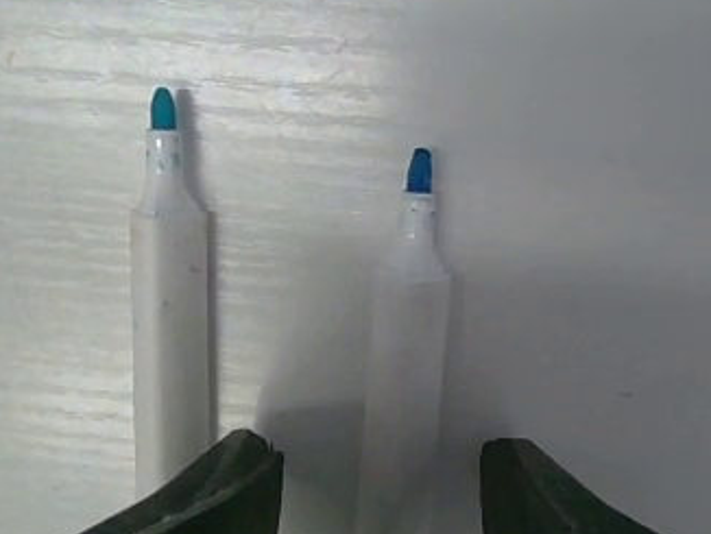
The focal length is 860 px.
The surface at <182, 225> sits 0.146 m from the camera.
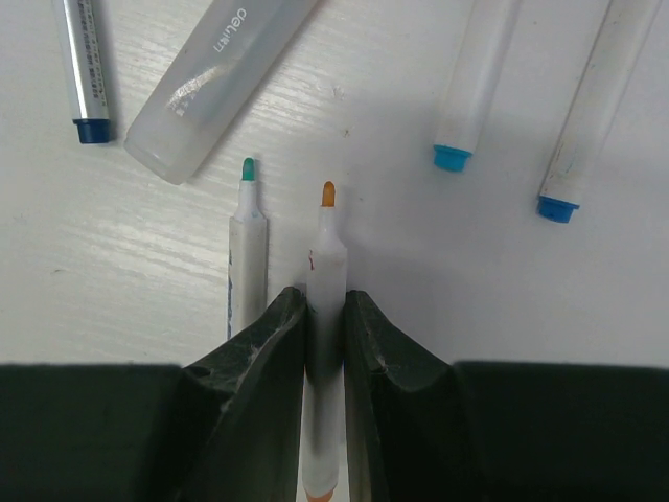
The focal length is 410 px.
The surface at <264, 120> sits 0.136 m from the camera.
